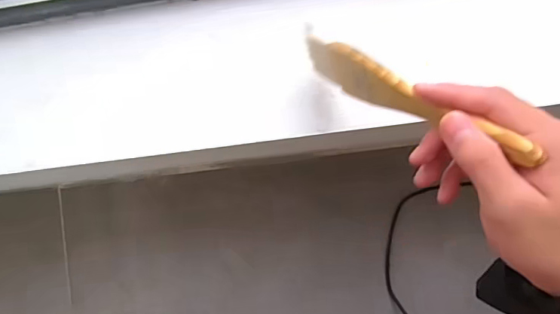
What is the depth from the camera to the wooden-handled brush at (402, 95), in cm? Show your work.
Edge pixels: (305, 42), (540, 165)
Actual size across the line of sight ≈ 18.1 cm
Apparent size = √((540 - 305)² + (165 - 42)²) = 265 px
Focal length ≈ 430 px
Distance = focal length × actual size / apparent size = 430 × 18.1 / 265 = 29.4 cm
